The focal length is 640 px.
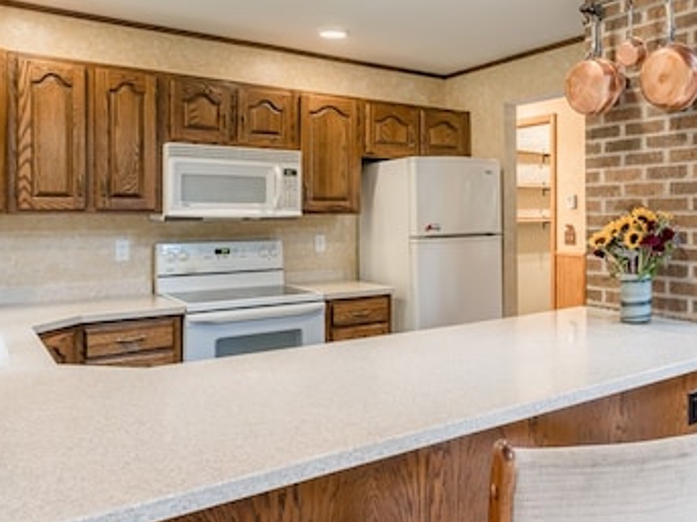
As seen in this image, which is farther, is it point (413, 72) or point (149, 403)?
point (413, 72)

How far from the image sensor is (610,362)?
67.0 inches

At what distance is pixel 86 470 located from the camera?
1.13 m

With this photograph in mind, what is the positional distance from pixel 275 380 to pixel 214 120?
232cm

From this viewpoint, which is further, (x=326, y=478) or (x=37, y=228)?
(x=37, y=228)

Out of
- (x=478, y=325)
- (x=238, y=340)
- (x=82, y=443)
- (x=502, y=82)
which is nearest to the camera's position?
(x=82, y=443)

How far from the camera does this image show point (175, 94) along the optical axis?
3.53 meters

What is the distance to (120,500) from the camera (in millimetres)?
1014

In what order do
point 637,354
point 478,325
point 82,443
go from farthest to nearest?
point 478,325 → point 637,354 → point 82,443

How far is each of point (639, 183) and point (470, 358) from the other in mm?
1232

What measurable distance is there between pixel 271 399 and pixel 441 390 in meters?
0.39

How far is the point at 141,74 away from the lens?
343 cm

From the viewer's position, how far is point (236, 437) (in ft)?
4.09

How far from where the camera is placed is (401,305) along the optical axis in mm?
3932

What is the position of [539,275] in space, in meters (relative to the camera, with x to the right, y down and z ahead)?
(1.76, 0.13, 5.66)

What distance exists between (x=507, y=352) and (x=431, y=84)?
3.19 metres

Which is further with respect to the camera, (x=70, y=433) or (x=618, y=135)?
(x=618, y=135)

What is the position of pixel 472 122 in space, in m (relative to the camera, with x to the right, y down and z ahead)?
(0.89, -0.98, 4.40)

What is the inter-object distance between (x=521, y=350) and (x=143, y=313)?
6.40 ft

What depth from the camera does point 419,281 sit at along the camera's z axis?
3832mm

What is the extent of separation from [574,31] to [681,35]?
1178 mm

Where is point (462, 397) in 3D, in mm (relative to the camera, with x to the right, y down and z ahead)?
(262, 307, 1429)

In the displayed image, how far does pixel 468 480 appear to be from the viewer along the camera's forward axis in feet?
5.19
